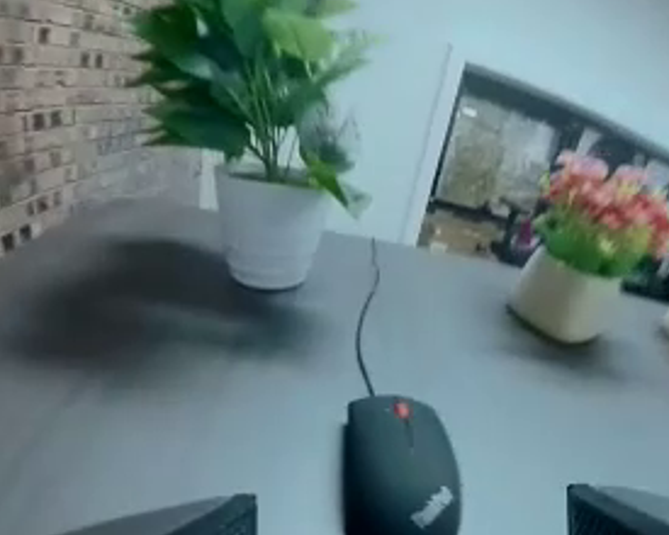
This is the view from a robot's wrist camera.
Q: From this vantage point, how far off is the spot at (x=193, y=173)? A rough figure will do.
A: About 2.2 m from the camera.
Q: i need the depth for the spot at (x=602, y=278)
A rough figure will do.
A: About 0.3 m from the camera.
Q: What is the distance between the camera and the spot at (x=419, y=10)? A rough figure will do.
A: The camera is 1.8 m from the spot at (x=419, y=10).
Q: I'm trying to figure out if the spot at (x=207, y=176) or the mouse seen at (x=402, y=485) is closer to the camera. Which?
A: The mouse seen at (x=402, y=485) is in front.
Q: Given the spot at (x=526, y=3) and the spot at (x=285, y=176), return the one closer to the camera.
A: the spot at (x=285, y=176)
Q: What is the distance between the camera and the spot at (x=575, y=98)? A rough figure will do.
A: 1.9 m, roughly.
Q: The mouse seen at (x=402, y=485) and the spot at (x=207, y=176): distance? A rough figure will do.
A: Roughly 2.4 m.
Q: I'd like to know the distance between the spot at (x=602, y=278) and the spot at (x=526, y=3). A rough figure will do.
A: approx 2.2 m
